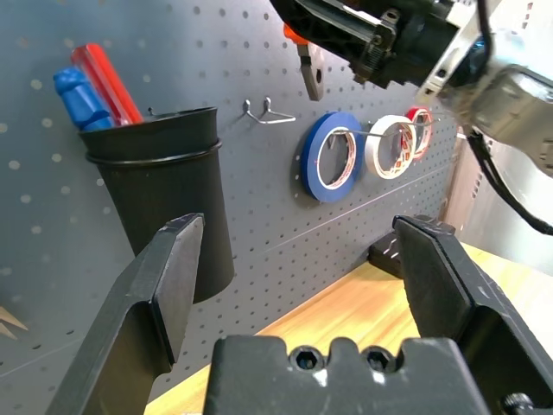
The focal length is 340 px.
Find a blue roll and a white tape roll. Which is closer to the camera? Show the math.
Blue roll: at (334, 121), depth: about 41.9 cm
White tape roll: at (386, 121), depth: about 46.9 cm
Depths: 41.9 < 46.9
Closer: blue roll
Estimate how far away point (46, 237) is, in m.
0.249
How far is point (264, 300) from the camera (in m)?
0.444
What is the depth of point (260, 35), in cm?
32.2
